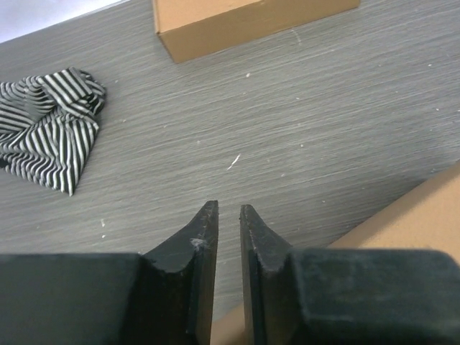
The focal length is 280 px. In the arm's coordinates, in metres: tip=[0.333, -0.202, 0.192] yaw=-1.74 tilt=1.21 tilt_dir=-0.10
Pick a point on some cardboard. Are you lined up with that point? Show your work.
Cardboard: pixel (194, 28)
Spot straight below the gripper: (259, 238)
Gap right in the image ≈ -0.069 m
Gap up in the image ≈ 0.255 m
Image right, in the arm's axes = (cos(yaw), sin(yaw)) = (cos(-1.74), sin(-1.74)) = (-0.168, -0.986)
Image up, in the arm's axes = (-sin(yaw), cos(yaw)) = (0.986, -0.168)
Move = gap right × image right + gap up × image up = -0.069 × (-0.168, -0.986) + 0.255 × (0.986, -0.168) = (0.263, 0.025) m
Target = tip + move = (0.333, -0.202) + (0.263, 0.025) = (0.596, -0.177) m
Length of the move = √(0.263² + 0.025²) = 0.264 m
Lined up (within 0.02 m)? 0.264 ≥ 0.02, so no
